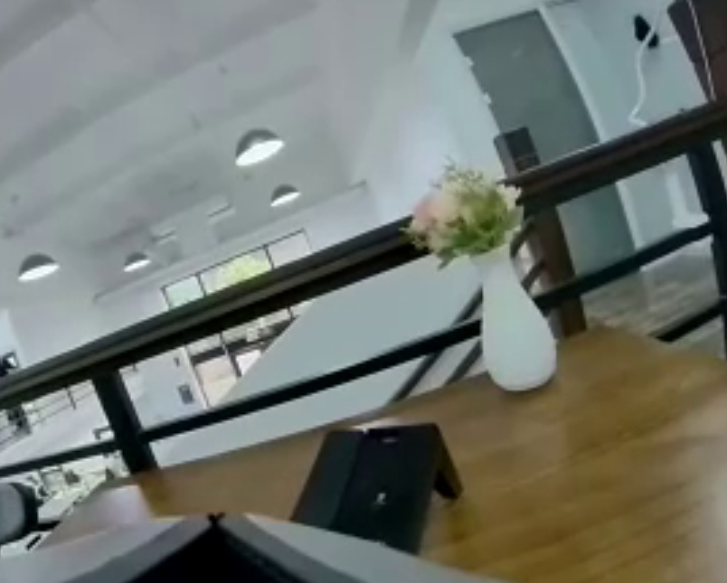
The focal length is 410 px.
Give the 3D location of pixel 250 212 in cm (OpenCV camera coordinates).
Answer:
(-151.7, -111.9, 553.2)

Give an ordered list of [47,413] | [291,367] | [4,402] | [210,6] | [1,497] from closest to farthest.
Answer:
[1,497]
[4,402]
[291,367]
[210,6]
[47,413]

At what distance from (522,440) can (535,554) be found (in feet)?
0.615

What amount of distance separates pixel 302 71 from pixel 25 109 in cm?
329.3

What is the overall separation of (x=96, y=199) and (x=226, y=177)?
190.4cm

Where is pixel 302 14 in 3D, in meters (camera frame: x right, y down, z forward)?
(-0.470, -2.958, 3.984)

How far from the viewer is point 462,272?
2.510 metres

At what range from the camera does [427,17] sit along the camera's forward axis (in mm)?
2577

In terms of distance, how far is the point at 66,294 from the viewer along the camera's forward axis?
4.925m

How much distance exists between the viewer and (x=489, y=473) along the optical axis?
45.9cm

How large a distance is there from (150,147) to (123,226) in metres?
1.276

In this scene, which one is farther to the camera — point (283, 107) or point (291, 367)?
point (283, 107)

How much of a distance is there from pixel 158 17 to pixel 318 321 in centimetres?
318.4

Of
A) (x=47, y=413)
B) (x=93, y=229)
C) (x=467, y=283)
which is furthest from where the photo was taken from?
(x=93, y=229)

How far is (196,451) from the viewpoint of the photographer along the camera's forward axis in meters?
0.982

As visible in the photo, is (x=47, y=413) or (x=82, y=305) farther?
(x=82, y=305)

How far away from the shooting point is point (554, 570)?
0.982ft

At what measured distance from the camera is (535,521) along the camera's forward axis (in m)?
0.361

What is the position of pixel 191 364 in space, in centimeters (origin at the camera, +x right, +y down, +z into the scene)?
(-205.4, 89.9, 461.8)

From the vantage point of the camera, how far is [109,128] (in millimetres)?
4030

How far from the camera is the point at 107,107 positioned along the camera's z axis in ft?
12.232

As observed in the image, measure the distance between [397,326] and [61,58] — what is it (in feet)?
12.205

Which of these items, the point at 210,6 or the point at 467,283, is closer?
the point at 467,283
